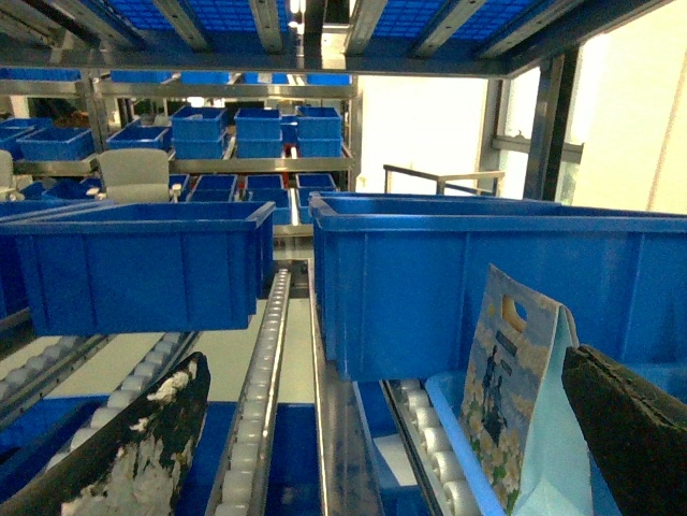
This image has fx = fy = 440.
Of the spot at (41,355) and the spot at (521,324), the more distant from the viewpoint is the spot at (41,355).
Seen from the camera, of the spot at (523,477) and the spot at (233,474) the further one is the spot at (233,474).
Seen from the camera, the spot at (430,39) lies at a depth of 815 mm.
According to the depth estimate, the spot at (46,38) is 831 mm from the camera.
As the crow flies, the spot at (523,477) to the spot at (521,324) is 101 mm.
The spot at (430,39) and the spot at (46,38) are 739 mm apart.
